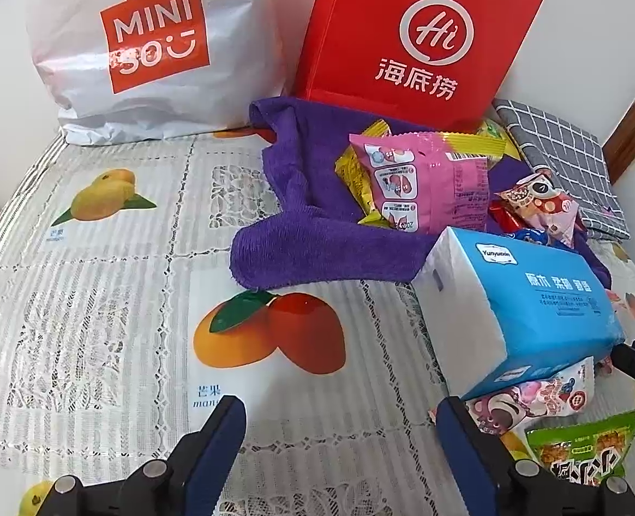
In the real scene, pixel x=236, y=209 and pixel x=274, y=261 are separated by 71 millimetres, point to point.
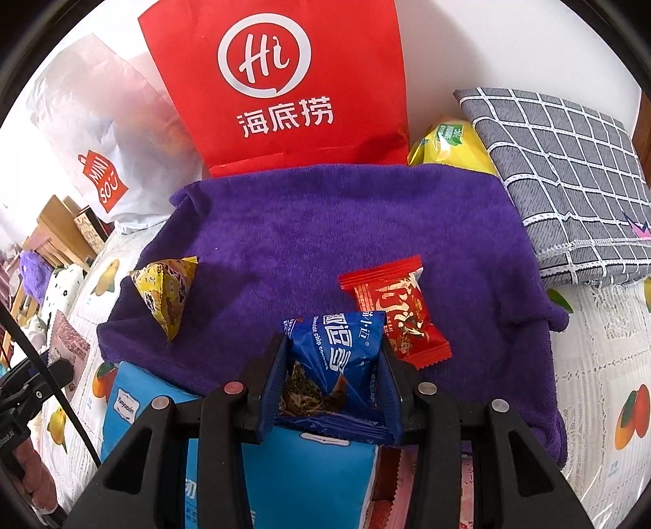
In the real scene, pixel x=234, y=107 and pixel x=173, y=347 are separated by 221 millimetres, point to point.
